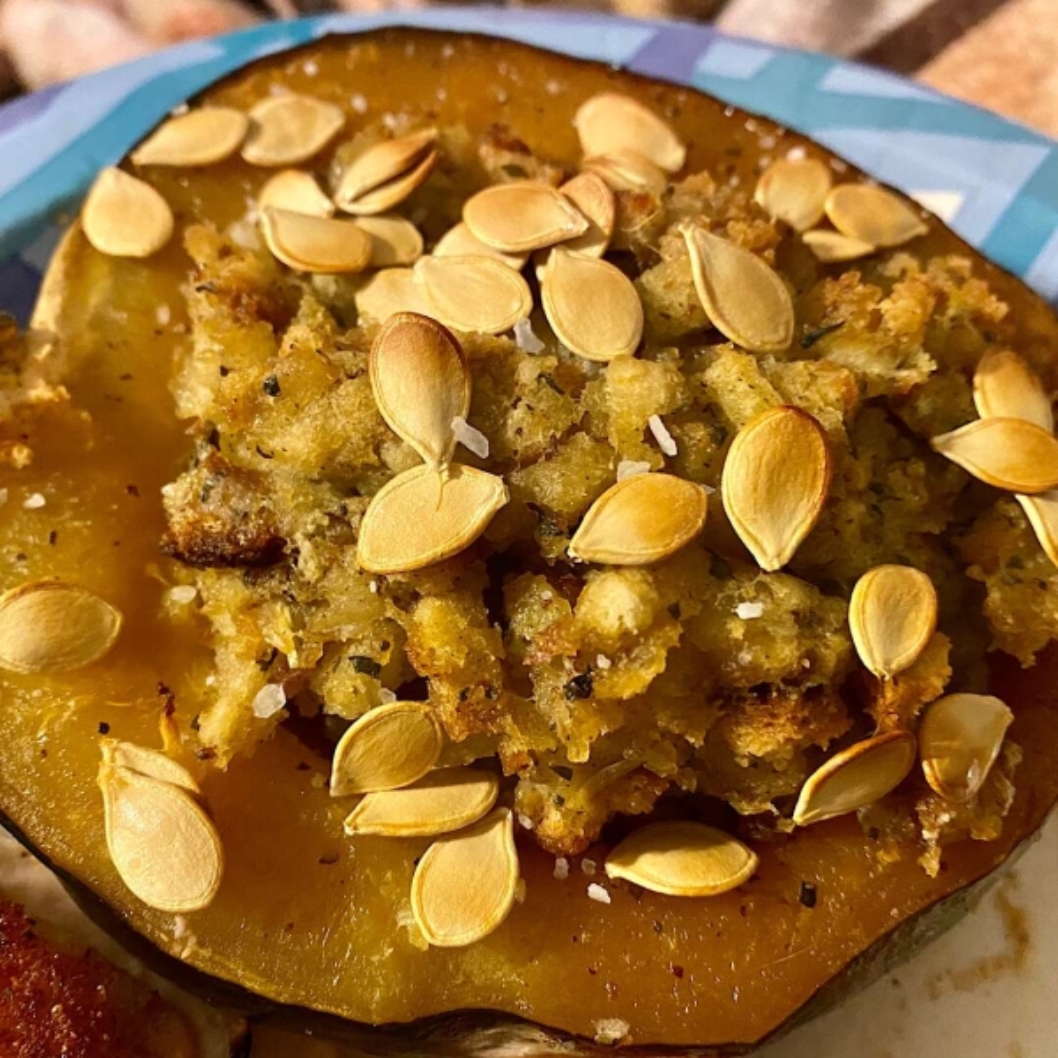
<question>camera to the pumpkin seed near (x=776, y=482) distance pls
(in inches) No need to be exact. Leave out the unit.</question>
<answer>7</answer>
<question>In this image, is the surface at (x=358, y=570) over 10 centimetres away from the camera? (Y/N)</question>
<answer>Y</answer>
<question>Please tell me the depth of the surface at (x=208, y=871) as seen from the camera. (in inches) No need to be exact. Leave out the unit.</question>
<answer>7</answer>
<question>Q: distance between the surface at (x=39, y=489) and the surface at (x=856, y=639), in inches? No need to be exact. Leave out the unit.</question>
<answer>3</answer>
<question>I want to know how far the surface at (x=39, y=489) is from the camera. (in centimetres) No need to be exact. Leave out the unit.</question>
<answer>19</answer>
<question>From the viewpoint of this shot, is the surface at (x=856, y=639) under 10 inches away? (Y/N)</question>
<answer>Y</answer>
